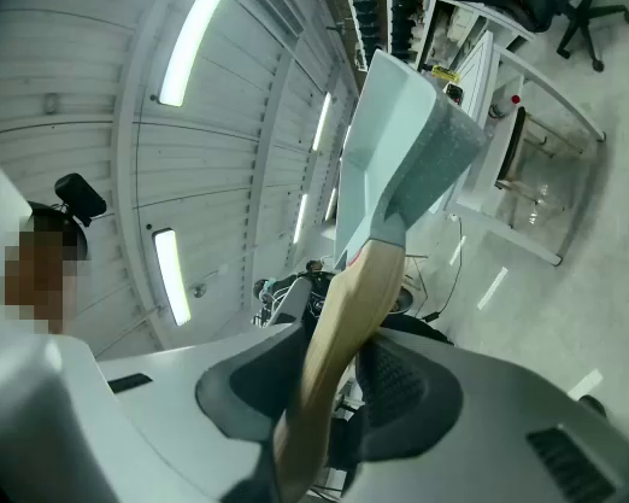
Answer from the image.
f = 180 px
The distance from the camera to the surface at column 159, row 212 is 1.71 meters.
The surface at column 209, row 235 lies at roughly 2.61 meters from the camera.
Straight-line distance, the surface at column 159, row 212 to the surface at column 205, row 320: 2.31 meters.
In this image, the depth of the surface at column 289, row 115 is roughly 3.09 meters.
The z-distance from the camera to the surface at column 444, row 241 is 2.29 meters.
Between the surface at column 205, row 320 and the surface at column 298, row 193, the greater distance from the camera belongs to the surface at column 298, row 193.
The vector from the surface at column 444, row 241 to the surface at column 298, row 193 has a length of 3.96 meters.
